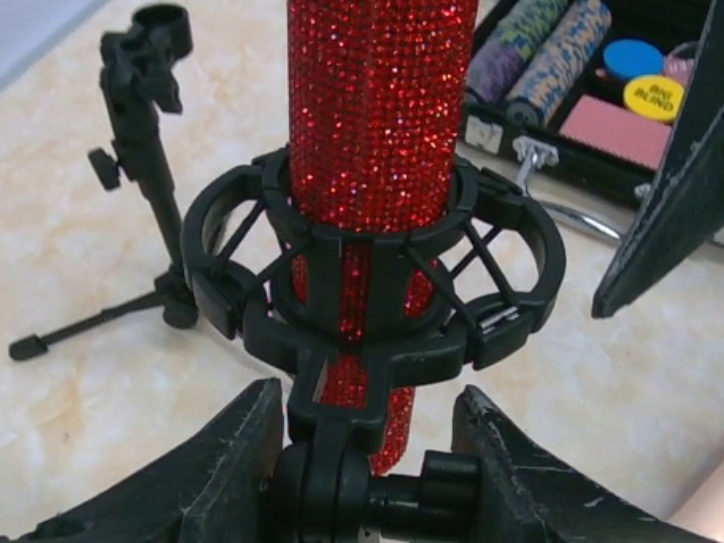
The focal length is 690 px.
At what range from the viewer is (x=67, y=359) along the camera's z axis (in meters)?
0.449

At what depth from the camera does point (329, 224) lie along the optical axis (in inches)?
5.76

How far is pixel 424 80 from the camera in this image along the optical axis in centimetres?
12.7

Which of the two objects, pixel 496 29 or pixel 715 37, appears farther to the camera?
pixel 496 29

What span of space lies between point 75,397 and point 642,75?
50.9 cm

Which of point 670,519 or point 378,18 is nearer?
point 378,18

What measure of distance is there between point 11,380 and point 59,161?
201mm

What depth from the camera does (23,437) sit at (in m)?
0.416

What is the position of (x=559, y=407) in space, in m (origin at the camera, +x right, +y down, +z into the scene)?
(0.125, 0.086, 0.429)

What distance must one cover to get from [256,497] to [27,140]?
21.81 inches

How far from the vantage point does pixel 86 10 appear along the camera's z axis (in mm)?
703

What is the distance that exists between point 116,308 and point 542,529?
416 millimetres

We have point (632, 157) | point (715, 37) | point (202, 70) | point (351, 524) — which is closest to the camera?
point (351, 524)

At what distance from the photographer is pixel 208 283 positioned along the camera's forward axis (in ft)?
0.504

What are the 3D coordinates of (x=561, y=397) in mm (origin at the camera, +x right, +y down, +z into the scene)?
(127, 81, 433)

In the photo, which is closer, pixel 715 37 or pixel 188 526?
pixel 188 526

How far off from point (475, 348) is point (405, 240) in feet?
0.096

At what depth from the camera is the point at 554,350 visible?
1.487 ft

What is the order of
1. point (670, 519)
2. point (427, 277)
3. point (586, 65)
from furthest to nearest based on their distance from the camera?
1. point (586, 65)
2. point (670, 519)
3. point (427, 277)

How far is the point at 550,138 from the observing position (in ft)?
1.708

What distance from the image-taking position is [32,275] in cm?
49.1

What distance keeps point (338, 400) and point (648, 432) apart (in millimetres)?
338

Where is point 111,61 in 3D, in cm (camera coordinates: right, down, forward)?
(-11.9, -9.9, 33.1)
